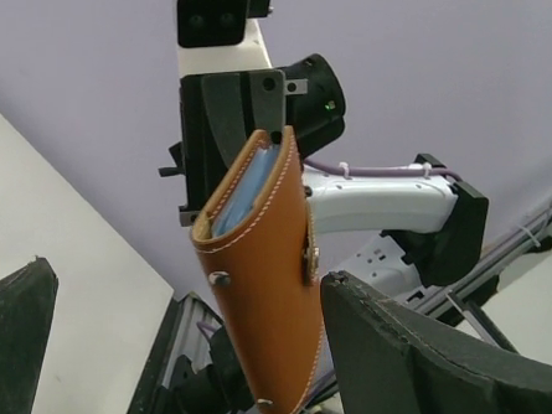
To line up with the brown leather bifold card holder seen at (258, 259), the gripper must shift right.
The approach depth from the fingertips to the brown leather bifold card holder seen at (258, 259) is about 0.5 in.
